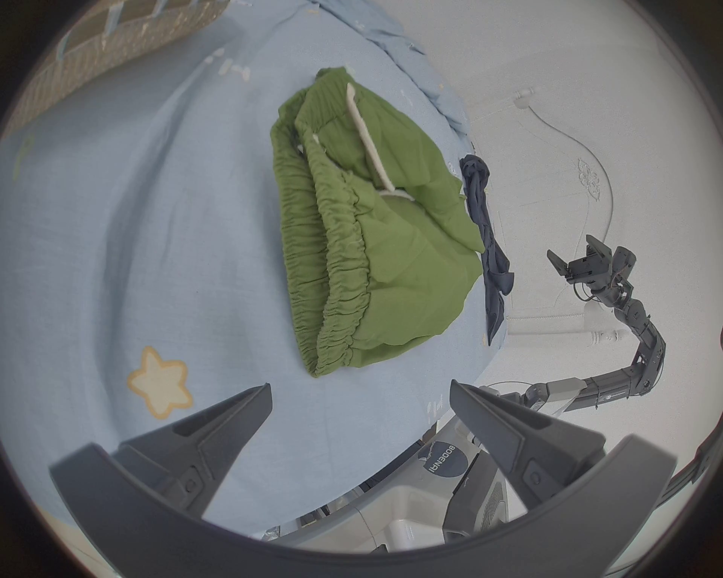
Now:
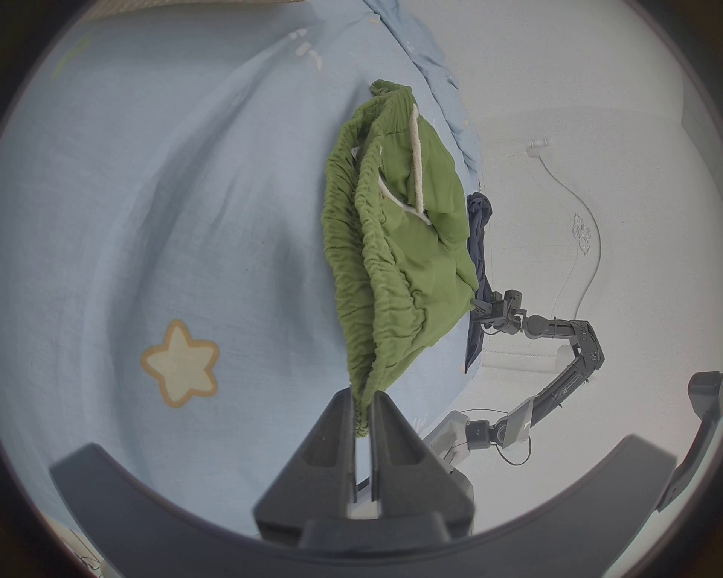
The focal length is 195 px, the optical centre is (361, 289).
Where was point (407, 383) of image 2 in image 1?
[410, 369]
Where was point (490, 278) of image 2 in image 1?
[501, 241]
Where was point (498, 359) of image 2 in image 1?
[524, 325]
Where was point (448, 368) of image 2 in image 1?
[465, 345]
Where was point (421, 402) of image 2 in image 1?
[433, 386]
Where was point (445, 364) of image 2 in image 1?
[459, 342]
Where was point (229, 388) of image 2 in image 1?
[203, 398]
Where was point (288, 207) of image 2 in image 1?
[228, 224]
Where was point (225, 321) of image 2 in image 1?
[187, 340]
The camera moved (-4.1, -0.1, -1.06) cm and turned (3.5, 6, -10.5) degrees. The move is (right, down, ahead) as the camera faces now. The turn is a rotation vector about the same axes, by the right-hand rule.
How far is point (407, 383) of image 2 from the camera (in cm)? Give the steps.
Match in image 1: (410, 369)
Lens distortion: too large to triangulate
Estimated depth ~ 22.3 cm
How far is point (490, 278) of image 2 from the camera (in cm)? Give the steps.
Match in image 1: (501, 241)
Lens distortion: too large to triangulate
Estimated depth ~ 90.1 cm
